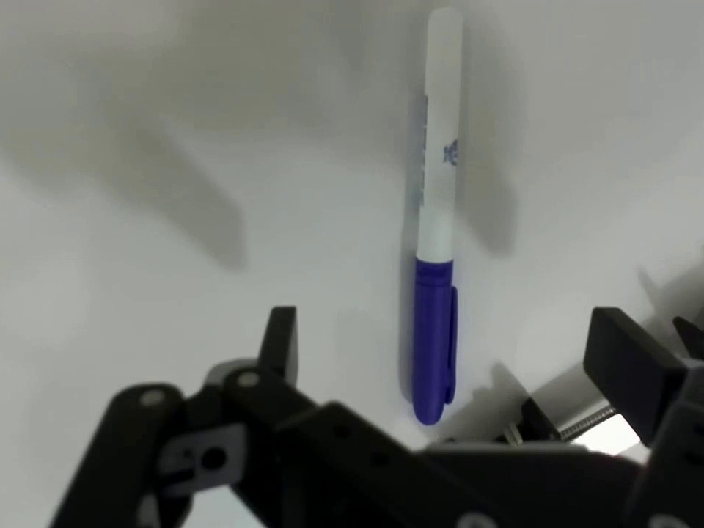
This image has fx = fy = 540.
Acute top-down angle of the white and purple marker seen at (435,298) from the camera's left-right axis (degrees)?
89

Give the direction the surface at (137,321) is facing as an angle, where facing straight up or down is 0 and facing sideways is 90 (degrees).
0

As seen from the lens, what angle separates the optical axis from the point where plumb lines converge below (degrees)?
20

